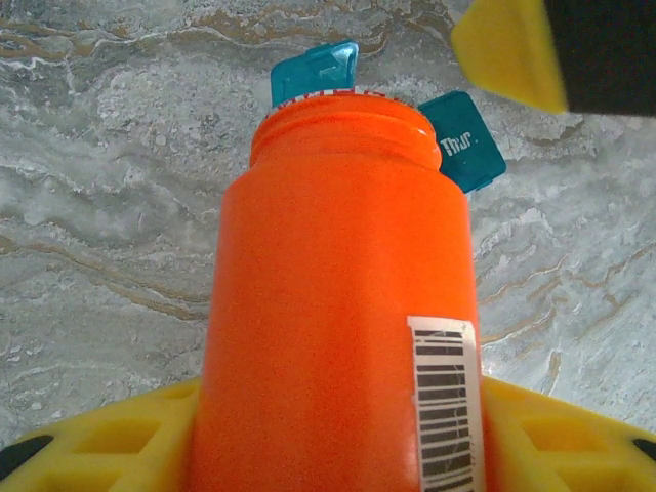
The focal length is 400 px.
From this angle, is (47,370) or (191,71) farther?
(191,71)

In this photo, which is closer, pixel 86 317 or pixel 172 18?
pixel 86 317

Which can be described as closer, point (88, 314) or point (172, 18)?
point (88, 314)

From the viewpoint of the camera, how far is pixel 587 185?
20.3 centimetres

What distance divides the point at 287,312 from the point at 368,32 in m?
0.17

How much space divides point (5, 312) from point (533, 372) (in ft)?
0.68

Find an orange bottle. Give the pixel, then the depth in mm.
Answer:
(343, 308), 60 mm

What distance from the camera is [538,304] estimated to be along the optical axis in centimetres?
18.5

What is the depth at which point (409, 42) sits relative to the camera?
19.0 cm

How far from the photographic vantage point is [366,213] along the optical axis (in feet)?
0.21

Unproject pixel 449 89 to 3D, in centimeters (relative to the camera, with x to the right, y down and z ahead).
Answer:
(5.6, -7.5, 19.1)

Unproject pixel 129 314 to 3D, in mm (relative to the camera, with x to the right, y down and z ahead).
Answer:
(-72, 24, 142)

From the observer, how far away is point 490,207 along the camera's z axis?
18.7 centimetres

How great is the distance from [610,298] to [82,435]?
221mm

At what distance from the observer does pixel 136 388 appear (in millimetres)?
139

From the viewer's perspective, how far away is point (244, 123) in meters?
0.16

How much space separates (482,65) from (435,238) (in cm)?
6.4

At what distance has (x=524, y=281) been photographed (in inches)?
7.28
